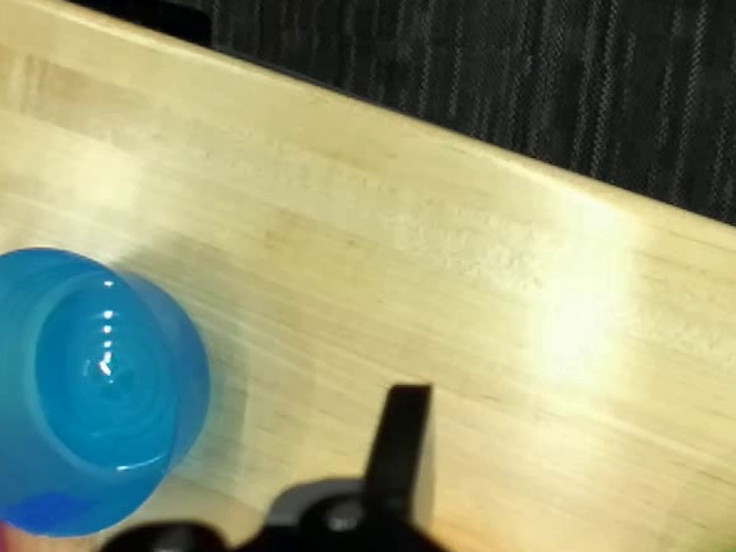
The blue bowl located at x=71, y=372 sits 18.2 in from the camera.
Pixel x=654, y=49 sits 44.4 in from the camera.
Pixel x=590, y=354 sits 14.7 in from the camera.
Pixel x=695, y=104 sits 43.8 in from the camera.
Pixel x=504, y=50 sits 47.3 in from the camera.
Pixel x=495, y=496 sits 15.4 in from the camera.
